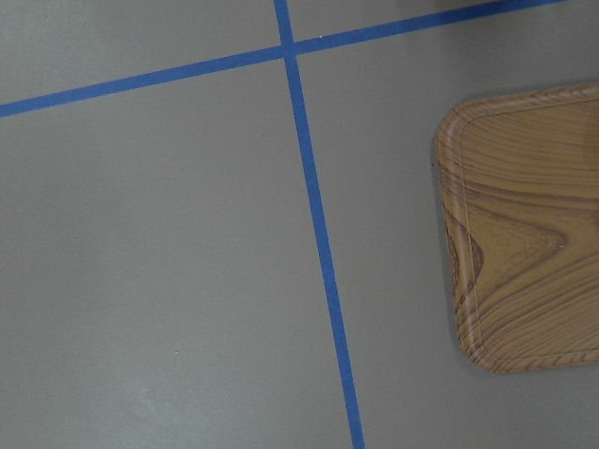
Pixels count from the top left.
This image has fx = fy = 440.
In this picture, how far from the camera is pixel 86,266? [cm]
38.2 cm
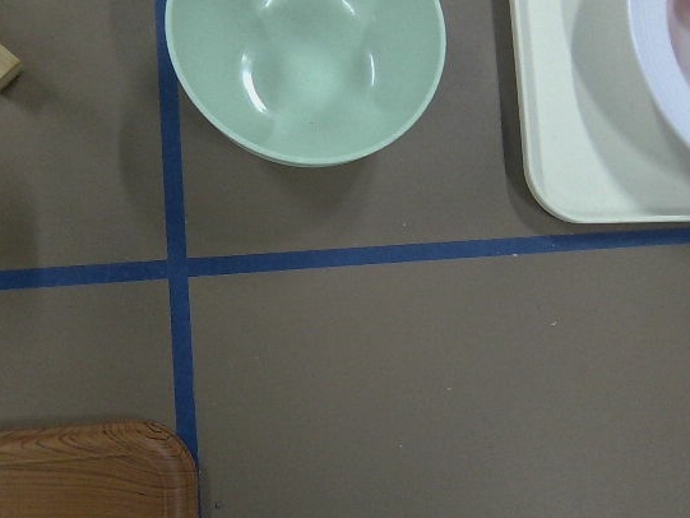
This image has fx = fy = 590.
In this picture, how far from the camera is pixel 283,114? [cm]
31.8 cm
